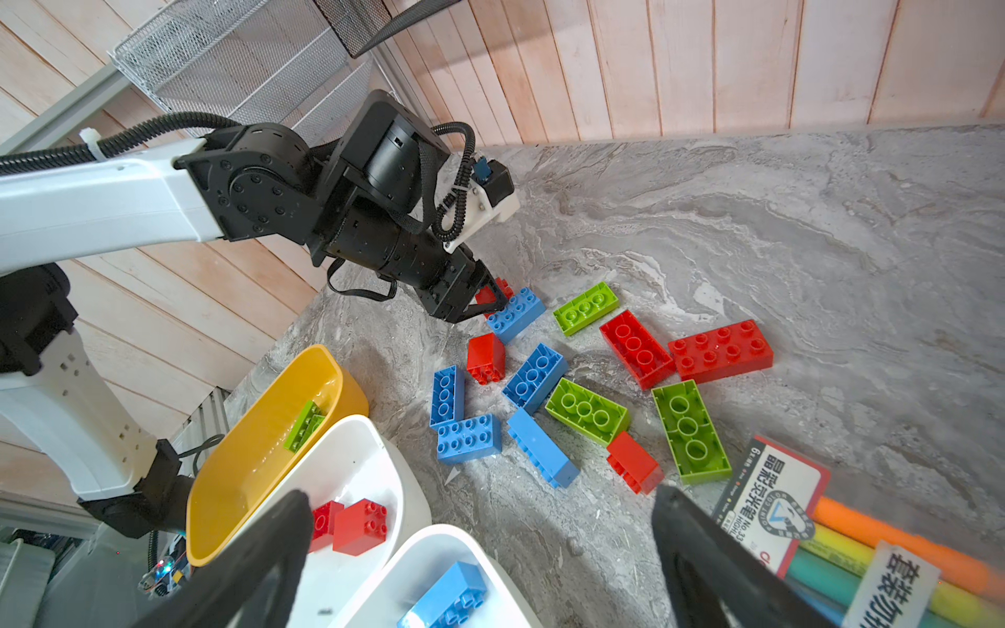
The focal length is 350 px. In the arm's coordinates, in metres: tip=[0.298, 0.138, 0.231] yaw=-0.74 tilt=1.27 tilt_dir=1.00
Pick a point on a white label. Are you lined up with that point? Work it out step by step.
White label: pixel (772, 500)
Spot straight below the gripper: (633, 597)
Error right in the image: about 0.098 m
Error up in the image: about 0.037 m
Image right, in the arm's axes = (cos(yaw), sin(yaw)) = (cos(-0.74), sin(-0.74)) = (0.738, -0.674)
Image up, in the arm's axes = (-sin(yaw), cos(yaw)) = (0.674, 0.738)
Move = error right * image right + error up * image up = 0.098 * (0.738, -0.674) + 0.037 * (0.674, 0.738) = (0.097, -0.039) m
New position = tip + move = (0.298, 0.138) + (0.097, -0.039) = (0.395, 0.099) m
Distance to move = sqrt(0.097^2 + (-0.039)^2) = 0.105 m
Lined up (within 0.02 m)? 0.105 >= 0.02, so no
